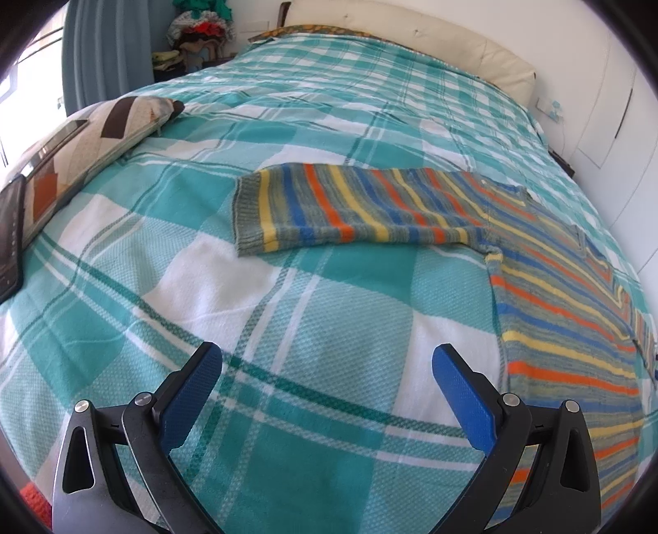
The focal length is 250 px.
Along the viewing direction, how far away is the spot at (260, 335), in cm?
13.6 cm

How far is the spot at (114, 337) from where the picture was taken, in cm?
11.3 cm

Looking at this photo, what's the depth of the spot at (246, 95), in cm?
43.7 cm

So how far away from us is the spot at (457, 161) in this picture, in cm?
33.2 cm

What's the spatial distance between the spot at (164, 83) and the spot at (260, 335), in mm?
1032 mm

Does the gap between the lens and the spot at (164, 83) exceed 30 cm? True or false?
true

